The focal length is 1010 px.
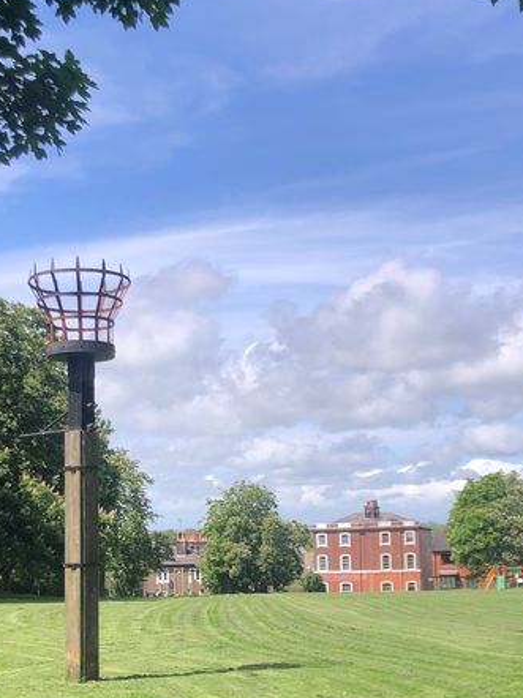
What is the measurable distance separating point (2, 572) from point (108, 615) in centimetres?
1892

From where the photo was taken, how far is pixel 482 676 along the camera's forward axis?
47.7ft

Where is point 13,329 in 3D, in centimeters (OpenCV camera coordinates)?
(-1187, -87, 4826)

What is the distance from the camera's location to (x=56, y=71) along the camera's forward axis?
7.41m

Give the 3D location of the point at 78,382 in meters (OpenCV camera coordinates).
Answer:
(-2.60, 0.50, 14.24)

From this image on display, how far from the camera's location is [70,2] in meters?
7.13

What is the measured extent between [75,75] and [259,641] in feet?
50.0

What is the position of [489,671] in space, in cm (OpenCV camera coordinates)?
(351, 496, 1506)

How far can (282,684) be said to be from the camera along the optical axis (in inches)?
546

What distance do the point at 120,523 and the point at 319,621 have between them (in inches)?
1019

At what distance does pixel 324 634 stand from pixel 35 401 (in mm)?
27388

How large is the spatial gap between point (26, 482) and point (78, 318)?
31.0 meters

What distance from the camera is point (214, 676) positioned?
14620 millimetres

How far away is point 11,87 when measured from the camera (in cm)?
740

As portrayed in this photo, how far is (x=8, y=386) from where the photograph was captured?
46.3m

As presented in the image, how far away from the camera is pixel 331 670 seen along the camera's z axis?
1541 cm

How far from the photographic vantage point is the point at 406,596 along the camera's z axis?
4238 cm
